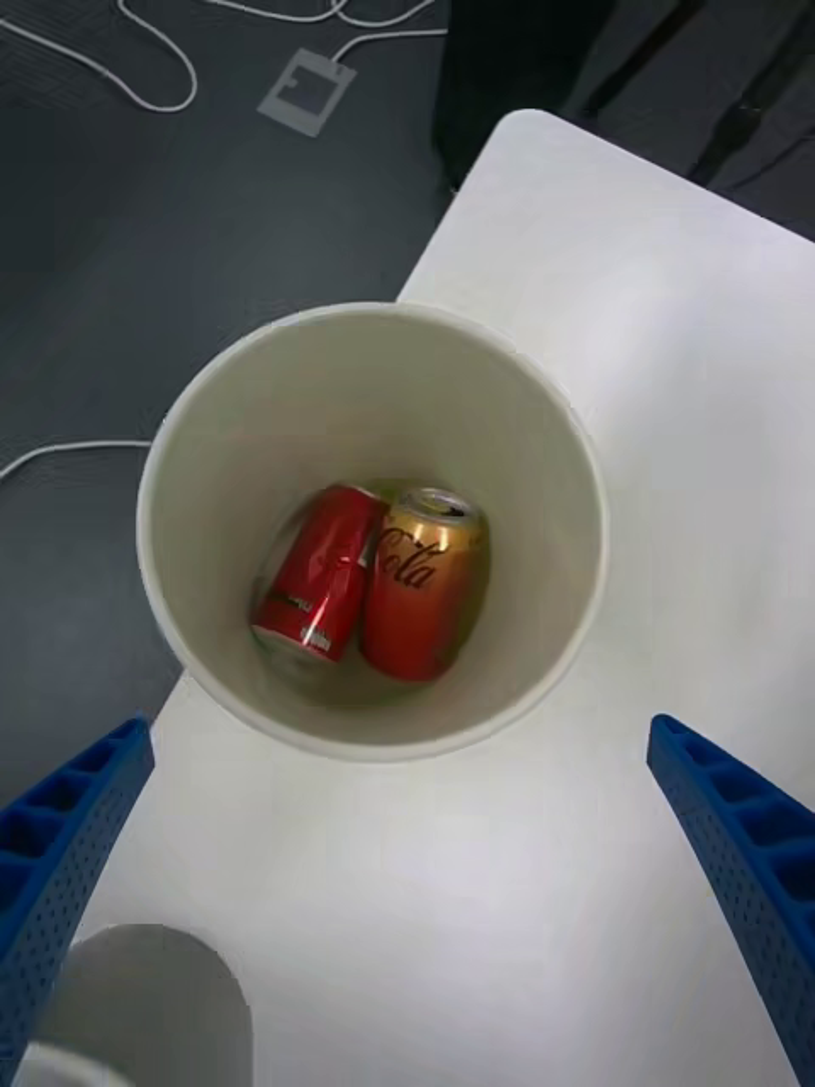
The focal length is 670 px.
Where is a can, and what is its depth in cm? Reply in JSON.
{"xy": [423, 578], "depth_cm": 40.2}
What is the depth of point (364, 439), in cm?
43.1
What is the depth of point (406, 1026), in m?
0.44
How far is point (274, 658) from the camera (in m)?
0.46
